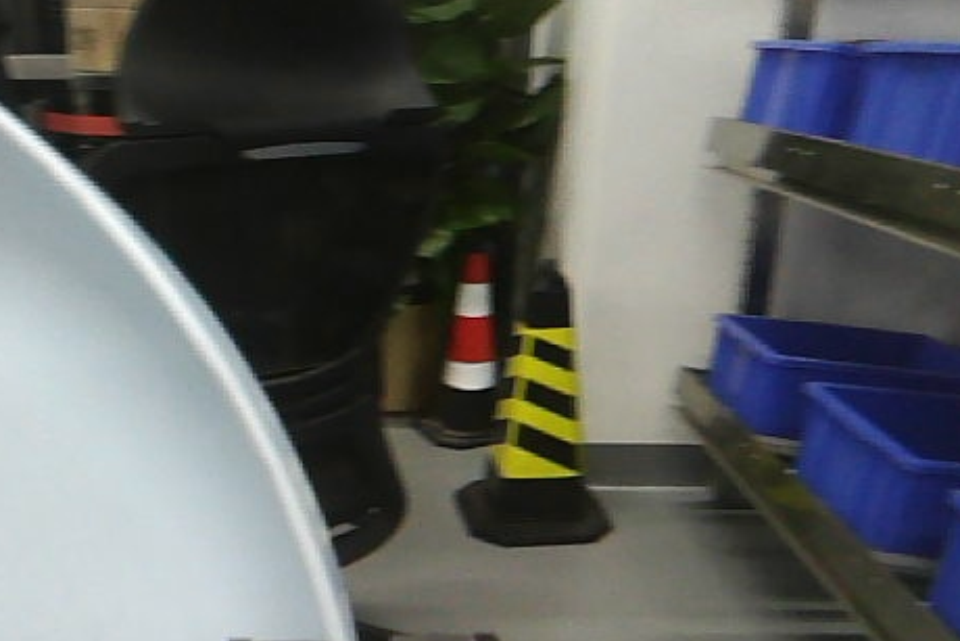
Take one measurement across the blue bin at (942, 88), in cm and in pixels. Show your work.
Actual size ≈ 14.5 cm
Opposite edges: (933, 160), (949, 44)
Size in the image = √((949 − 933)² + (160 − 44)²) = 117 px
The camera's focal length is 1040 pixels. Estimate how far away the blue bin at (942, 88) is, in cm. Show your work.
Distance from the camera = focal length × actual size / size in the image = 1040 × 14.5 / 117 = 128.9 cm
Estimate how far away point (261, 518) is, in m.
0.13
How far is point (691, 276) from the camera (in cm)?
243.1
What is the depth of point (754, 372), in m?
2.00
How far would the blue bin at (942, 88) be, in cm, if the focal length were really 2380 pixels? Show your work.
Distance from the camera = focal length × actual size / size in the image = 2380 × 14.5 / 117 = 295.0 cm
